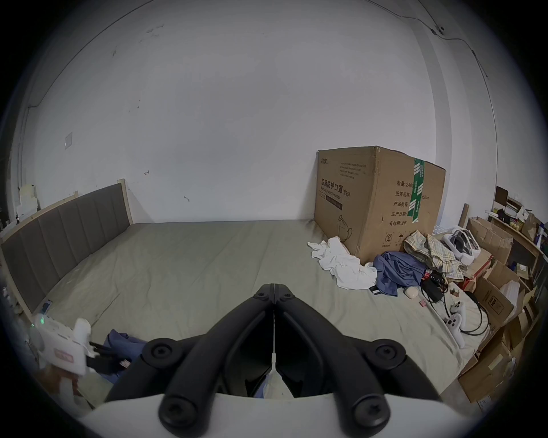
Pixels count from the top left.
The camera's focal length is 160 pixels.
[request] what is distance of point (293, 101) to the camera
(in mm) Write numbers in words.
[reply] eight hundred eighty-five millimetres
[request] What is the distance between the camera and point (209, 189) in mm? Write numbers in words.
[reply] one thousand fifty-six millimetres
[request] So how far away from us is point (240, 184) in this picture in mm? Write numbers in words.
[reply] one thousand sixty-six millimetres
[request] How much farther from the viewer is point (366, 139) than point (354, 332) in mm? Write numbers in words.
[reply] six hundred sixty-five millimetres
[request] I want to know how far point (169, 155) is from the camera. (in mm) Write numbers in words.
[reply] nine hundred thirty-eight millimetres
